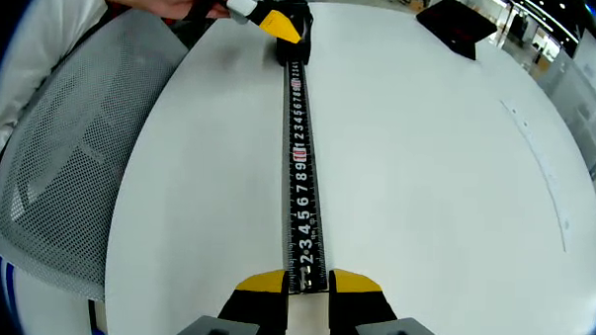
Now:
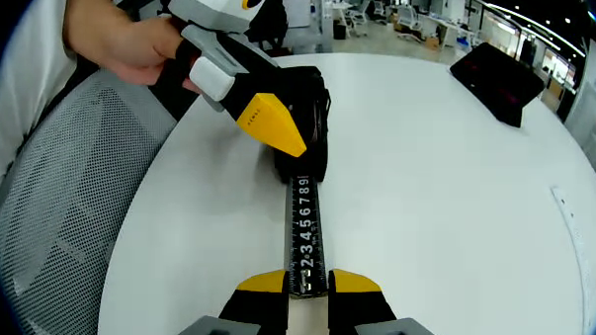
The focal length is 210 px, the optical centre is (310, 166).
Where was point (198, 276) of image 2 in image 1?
[223, 119]
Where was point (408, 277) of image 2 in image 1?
[370, 111]
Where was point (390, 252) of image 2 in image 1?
[356, 98]
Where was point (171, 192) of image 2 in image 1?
[196, 84]
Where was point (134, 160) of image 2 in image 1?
[157, 76]
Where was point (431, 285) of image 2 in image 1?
[388, 117]
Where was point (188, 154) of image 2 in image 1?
[206, 64]
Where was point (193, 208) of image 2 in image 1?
[216, 87]
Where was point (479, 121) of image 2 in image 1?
[434, 48]
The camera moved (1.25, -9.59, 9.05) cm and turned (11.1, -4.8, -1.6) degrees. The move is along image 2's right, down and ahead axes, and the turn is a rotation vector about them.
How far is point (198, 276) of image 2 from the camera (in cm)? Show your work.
In image 1: (223, 119)
Lens distortion: too large to triangulate
Depth ≈ 12.8 cm
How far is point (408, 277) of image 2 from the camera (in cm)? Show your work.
In image 1: (370, 111)
Lens distortion: too large to triangulate
Depth ≈ 12.4 cm
